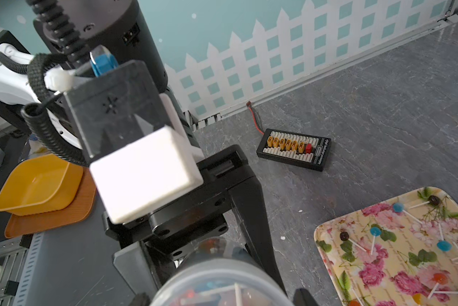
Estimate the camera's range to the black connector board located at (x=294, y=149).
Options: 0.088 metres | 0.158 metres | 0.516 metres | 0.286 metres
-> 0.516 metres
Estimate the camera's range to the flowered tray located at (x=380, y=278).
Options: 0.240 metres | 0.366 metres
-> 0.366 metres
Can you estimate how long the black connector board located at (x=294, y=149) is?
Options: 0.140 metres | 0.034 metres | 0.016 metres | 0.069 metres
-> 0.140 metres
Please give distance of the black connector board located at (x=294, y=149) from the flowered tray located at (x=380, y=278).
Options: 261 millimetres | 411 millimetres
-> 261 millimetres
